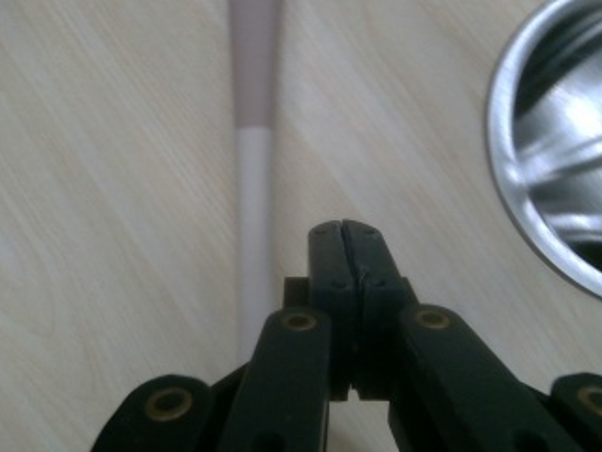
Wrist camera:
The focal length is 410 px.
Question: Taking depth into account, what's the distance between the spot at (224,362) and the spot at (523,168) (centimetres)?
Answer: About 14.3cm.

Question: Tell me how far it is between the spot at (537,83) and the spot at (160,225). (Unit: centimetres)
Answer: About 16.5cm.

Question: What is the depth value of the spot at (523,168) (centimetres)?
Answer: About 16.5cm.

Question: What is the true 3D distance from the spot at (108,285) to the spot at (580,285) (centimetres)?
Answer: About 18.9cm.

